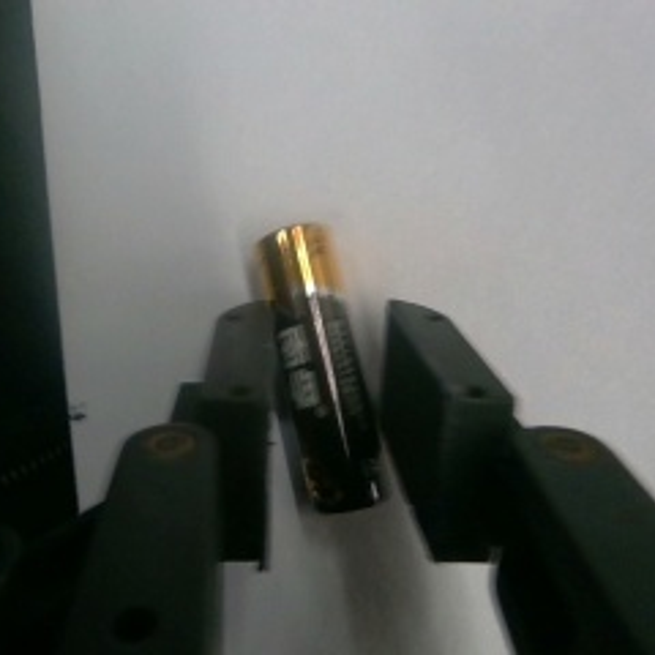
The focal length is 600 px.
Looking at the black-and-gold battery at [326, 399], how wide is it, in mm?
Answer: 12 mm
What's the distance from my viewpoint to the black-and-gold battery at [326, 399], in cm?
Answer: 9.2 cm
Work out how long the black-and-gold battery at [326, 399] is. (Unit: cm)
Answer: 4.9 cm
